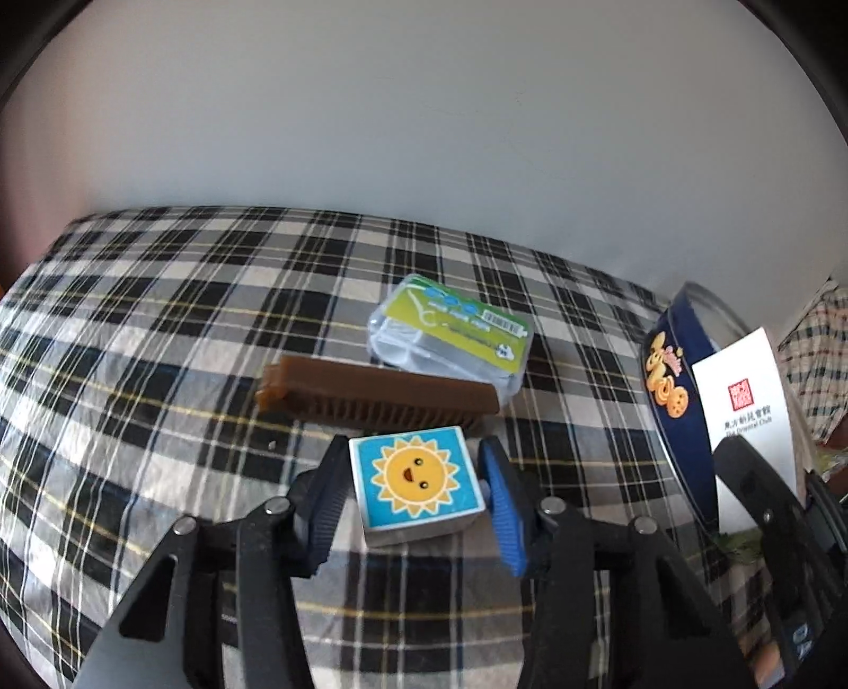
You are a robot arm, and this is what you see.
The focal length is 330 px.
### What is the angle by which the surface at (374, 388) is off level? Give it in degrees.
1 degree

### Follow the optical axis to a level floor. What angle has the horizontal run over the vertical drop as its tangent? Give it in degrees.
46 degrees

